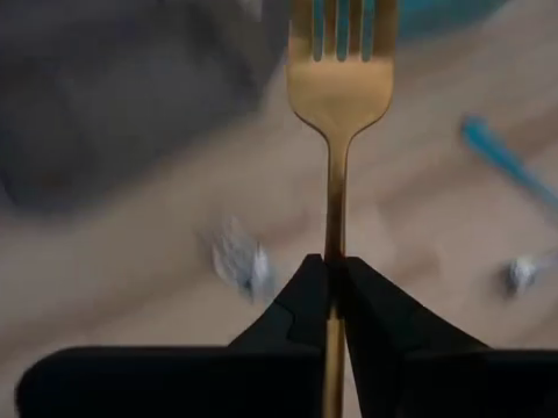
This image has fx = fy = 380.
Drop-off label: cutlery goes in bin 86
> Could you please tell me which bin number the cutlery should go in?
Bin 86
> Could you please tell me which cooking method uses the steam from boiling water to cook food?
Steaming
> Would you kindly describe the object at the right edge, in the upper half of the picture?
A thin blue stick-like object
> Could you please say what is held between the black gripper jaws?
A gold fork is held between the gripper jaws.
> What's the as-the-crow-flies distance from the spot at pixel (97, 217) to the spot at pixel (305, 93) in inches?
7.7 inches
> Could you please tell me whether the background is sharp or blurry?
Blurry
